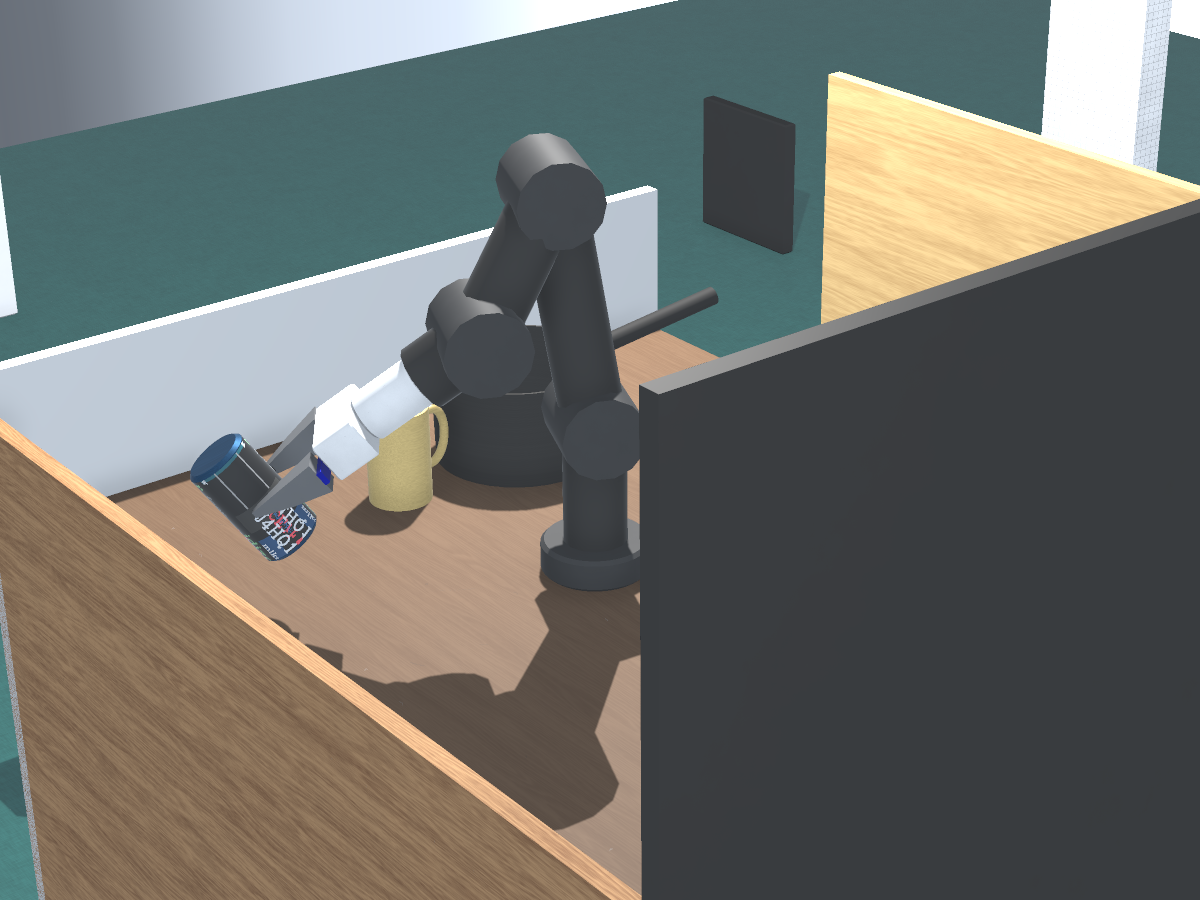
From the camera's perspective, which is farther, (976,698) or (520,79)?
(520,79)

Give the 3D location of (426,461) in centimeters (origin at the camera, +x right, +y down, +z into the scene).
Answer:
(-19.0, 1.3, 257.9)

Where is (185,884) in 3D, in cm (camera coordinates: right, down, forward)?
(-42.0, 44.0, 238.9)

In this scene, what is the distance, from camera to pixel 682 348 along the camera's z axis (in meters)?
2.985

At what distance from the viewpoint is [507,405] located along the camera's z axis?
2587mm

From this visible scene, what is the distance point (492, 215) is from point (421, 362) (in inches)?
156.34

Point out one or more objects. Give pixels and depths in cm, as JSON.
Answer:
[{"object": "can", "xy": [242, 492], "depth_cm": 229.3}]

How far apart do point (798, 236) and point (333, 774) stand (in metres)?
4.124

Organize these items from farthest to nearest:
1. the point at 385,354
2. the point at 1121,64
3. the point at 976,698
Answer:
the point at 1121,64, the point at 385,354, the point at 976,698

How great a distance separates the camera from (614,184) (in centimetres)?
639.3

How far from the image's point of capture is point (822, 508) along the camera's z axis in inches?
64.43

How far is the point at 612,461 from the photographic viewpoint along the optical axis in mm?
2361

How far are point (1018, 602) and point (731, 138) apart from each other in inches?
165.56

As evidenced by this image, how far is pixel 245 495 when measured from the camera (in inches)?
90.34

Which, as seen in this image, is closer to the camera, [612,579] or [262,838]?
[262,838]

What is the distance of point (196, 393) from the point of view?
8.703 feet

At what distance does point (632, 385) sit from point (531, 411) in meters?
0.315

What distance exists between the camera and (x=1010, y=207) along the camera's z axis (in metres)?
2.933
